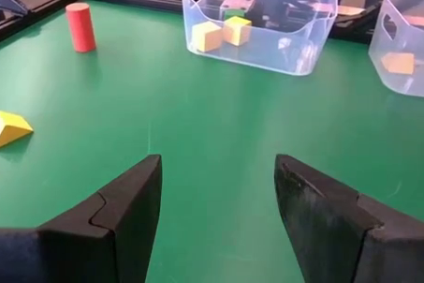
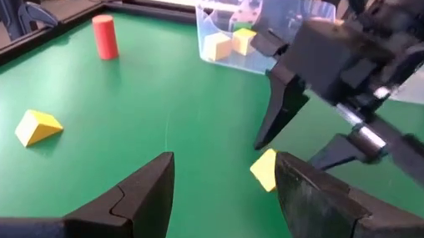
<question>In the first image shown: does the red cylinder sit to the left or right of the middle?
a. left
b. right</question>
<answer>a</answer>
